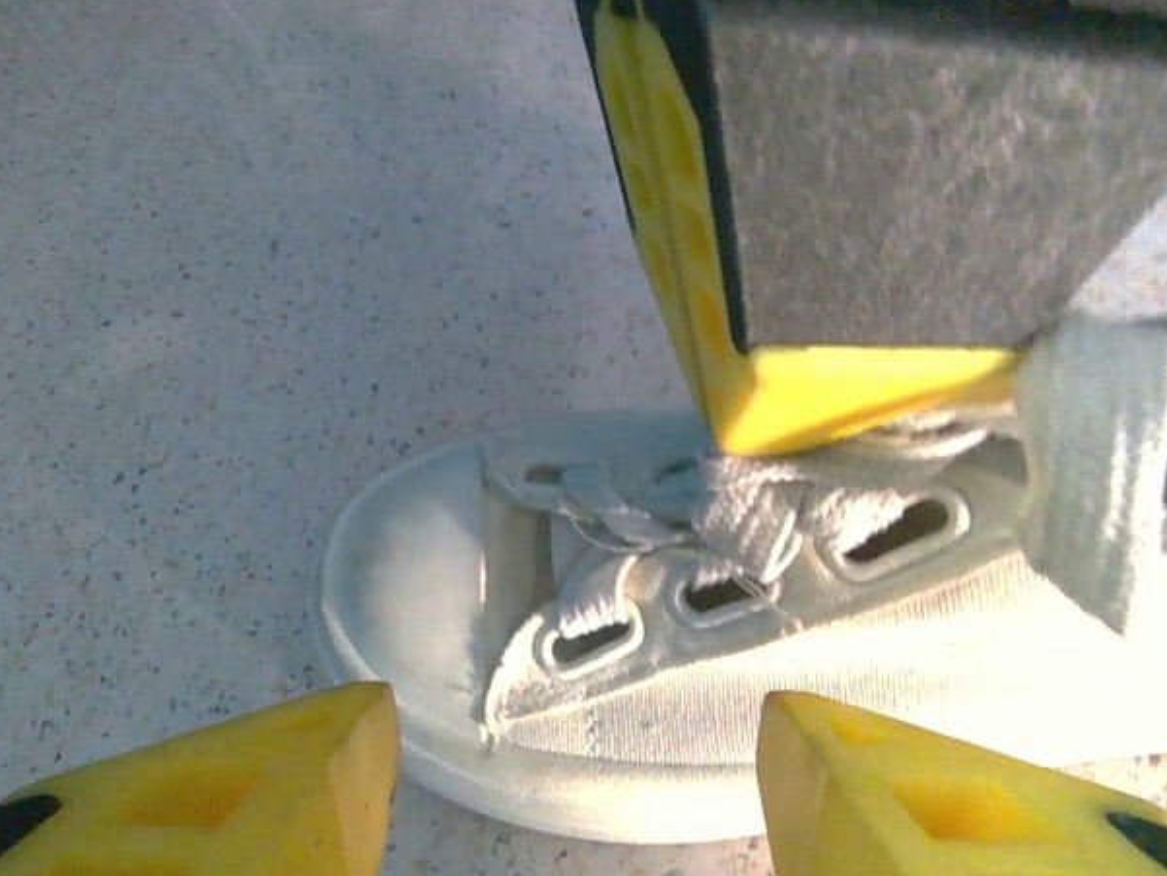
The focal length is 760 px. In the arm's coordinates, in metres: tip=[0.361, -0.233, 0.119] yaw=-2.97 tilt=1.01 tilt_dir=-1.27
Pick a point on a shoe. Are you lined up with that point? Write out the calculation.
Shoe: at (581, 593)
Where the gripper would land if lowered straight down: (644, 793)
Error right in the picture ≈ -0.009 m
Error up in the picture ≈ 0.035 m
Picture right, in the arm's axes = (cos(yaw), sin(yaw)) = (cos(-2.97), sin(-2.97)) = (-0.985, -0.171)
Picture up, in the arm's axes = (-sin(yaw), cos(yaw)) = (0.171, -0.985)
Move = error right · picture right + error up · picture up = -0.009 · (-0.985, -0.171) + 0.035 · (0.171, -0.985) = (0.015, -0.033) m
New position = tip + move = (0.361, -0.233) + (0.015, -0.033) = (0.376, -0.266) m
Distance to move = √(0.015² + (-0.033)²) = 0.036 m
Lined up (within 0.02 m)? 0.036 ≥ 0.02, so no
